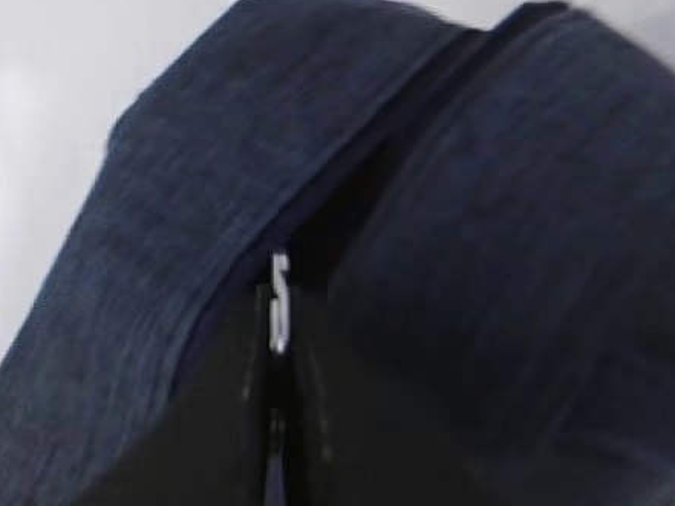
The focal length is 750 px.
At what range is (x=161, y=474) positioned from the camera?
72 millimetres

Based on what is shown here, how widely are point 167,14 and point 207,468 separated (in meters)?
0.374

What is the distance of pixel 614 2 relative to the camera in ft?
1.050

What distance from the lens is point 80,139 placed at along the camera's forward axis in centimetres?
42.1

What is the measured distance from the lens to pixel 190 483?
0.071 meters

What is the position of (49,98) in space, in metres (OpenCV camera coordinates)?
(-0.171, -0.092, 0.431)

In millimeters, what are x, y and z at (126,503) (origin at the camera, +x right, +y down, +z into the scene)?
(-18, 22, 67)

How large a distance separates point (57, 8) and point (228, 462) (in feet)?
1.406

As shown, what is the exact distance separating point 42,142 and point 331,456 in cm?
40.4

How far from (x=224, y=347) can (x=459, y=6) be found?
28.5 cm

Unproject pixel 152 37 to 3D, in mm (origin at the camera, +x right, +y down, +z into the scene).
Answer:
(-104, -121, 408)

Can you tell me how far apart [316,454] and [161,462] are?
0.050 feet

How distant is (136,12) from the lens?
413 millimetres

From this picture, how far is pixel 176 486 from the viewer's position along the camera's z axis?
0.230 feet

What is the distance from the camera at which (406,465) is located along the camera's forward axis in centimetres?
7.5

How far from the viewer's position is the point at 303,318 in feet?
0.346

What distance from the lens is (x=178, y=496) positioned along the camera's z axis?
0.225 feet
